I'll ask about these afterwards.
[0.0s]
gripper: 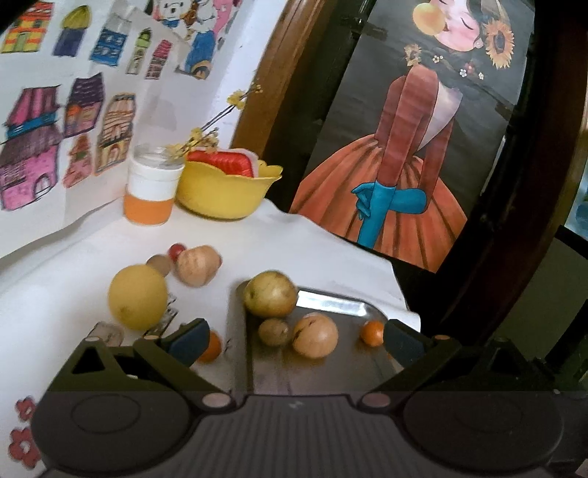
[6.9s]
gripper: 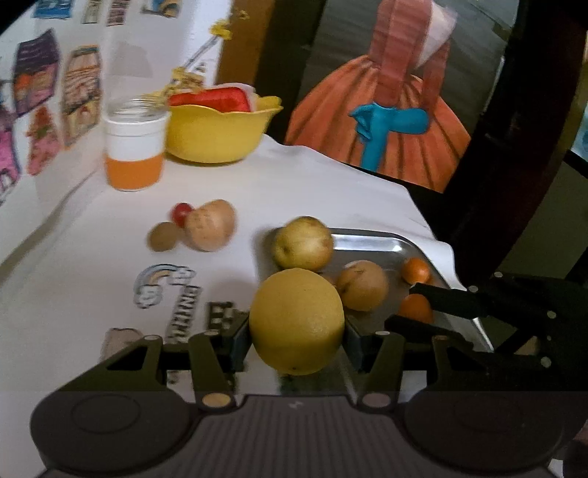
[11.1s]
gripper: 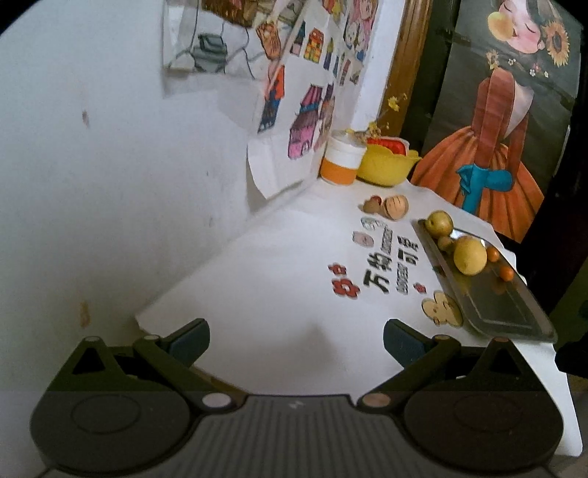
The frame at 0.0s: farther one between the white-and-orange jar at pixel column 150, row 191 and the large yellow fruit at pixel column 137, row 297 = the white-and-orange jar
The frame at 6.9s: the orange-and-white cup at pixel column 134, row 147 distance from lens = 252 millimeters
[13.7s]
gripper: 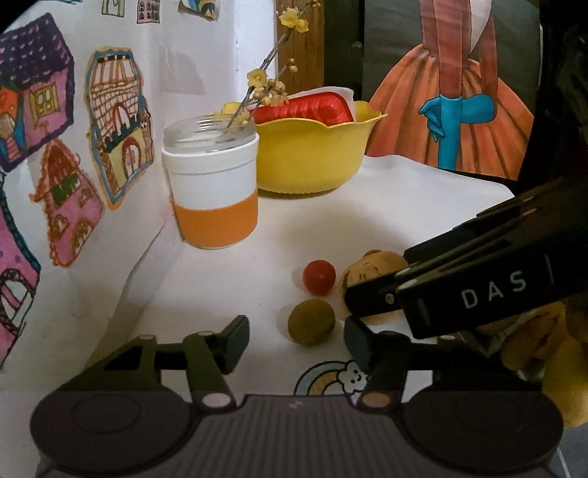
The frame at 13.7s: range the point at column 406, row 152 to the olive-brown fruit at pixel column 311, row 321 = 664 millimeters
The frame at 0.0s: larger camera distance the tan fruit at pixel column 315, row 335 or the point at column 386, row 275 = the point at column 386, row 275
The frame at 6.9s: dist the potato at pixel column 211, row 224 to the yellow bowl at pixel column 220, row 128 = 171 millimeters
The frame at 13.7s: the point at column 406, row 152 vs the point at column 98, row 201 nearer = the point at column 98, row 201
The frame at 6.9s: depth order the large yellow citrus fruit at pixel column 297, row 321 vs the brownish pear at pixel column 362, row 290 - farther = the brownish pear
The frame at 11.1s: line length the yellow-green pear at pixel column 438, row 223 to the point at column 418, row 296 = 191 millimeters
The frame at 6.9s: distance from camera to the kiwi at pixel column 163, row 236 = 225 millimeters
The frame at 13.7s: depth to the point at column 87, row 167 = 109 millimeters
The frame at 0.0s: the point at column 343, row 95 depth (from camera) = 690 millimeters
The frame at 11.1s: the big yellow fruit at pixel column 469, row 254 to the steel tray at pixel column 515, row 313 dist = 121 millimeters
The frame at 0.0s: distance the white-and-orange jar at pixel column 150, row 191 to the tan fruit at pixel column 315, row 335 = 284 millimeters
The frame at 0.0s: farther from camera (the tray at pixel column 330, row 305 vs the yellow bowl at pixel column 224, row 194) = the yellow bowl
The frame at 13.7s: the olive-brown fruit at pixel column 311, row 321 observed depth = 158 millimeters
